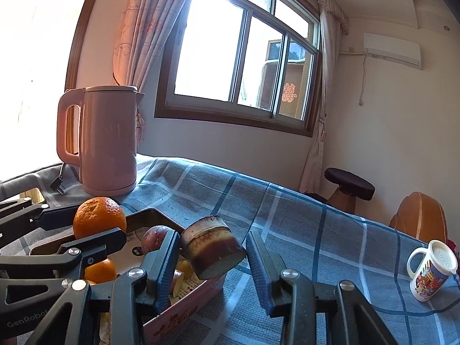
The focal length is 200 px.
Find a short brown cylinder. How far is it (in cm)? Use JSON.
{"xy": [211, 249], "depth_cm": 10.4}
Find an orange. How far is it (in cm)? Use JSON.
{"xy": [99, 214], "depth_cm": 12.9}
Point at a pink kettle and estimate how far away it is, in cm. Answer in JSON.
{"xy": [106, 158], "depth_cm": 35.8}
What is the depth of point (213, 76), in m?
1.275
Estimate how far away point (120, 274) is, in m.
0.210
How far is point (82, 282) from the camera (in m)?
0.064
